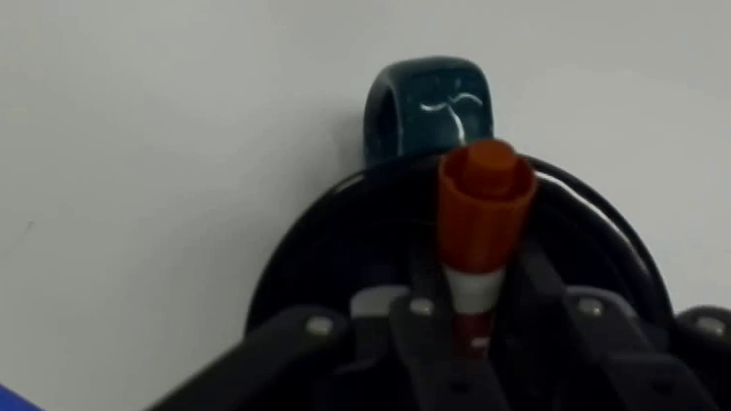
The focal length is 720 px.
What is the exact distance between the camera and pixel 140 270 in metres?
0.248

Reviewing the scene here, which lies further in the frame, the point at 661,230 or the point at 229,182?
the point at 661,230

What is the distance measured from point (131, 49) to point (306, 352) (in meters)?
0.178

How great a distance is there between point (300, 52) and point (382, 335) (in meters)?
0.158

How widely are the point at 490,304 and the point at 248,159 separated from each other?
127mm

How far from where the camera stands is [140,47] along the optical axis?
25.3 cm

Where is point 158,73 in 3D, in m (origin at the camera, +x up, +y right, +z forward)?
(0.047, -0.074, 0.254)

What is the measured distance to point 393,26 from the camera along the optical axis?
0.877ft

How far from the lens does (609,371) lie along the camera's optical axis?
102mm

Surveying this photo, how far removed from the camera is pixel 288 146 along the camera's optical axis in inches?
10.18

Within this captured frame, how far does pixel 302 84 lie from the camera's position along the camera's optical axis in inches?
10.28

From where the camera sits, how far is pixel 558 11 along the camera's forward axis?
0.908 feet

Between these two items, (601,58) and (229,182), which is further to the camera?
(601,58)

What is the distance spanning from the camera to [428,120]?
194 mm

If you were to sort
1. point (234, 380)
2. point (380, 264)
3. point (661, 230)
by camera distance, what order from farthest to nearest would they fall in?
point (661, 230) → point (380, 264) → point (234, 380)

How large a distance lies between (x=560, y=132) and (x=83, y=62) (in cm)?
17.6

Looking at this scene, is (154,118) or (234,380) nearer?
(234,380)

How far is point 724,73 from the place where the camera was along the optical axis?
0.933 feet

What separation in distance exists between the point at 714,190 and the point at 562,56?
77 millimetres

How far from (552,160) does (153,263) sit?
0.150 m

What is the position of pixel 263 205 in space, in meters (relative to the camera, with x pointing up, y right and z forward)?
(0.000, -0.037, 0.256)

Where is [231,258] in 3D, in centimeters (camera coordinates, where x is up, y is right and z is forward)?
(-1.9, -4.8, 25.3)

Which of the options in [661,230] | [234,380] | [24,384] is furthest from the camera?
[661,230]
